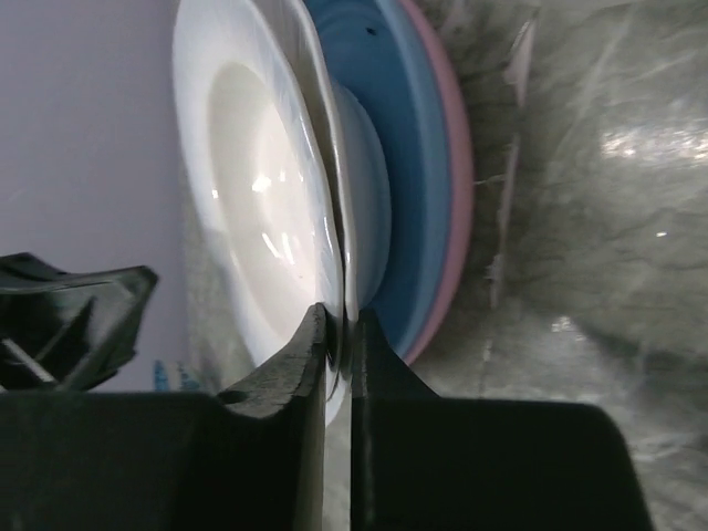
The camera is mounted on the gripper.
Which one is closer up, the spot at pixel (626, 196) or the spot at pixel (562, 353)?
The spot at pixel (626, 196)
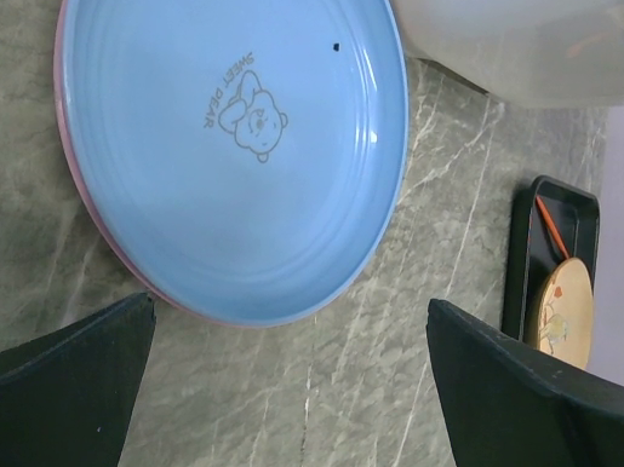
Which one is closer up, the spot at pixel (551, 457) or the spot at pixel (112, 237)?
The spot at pixel (551, 457)
